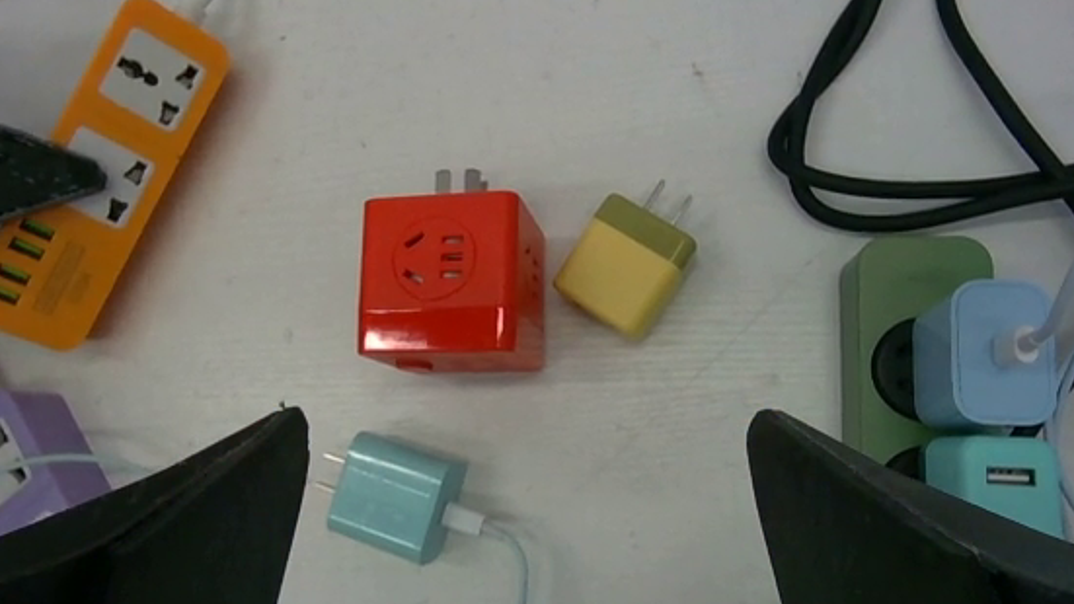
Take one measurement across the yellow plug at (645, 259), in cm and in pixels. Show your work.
Real span ≈ 4.1 cm
Endpoints: (590, 225), (681, 281)
Span in pixels = √((681 - 590)² + (281 - 225)²) = 107 px
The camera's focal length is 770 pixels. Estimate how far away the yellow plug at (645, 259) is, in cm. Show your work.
Distance from the camera = focal length × real span / span in pixels = 770 × 4.1 / 107 = 29.5 cm
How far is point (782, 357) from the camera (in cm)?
30.2
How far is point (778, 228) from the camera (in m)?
0.310
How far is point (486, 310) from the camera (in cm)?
26.7
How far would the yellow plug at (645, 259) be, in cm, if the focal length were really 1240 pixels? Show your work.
Distance from the camera = focal length × real span / span in pixels = 1240 × 4.1 / 107 = 47.5 cm
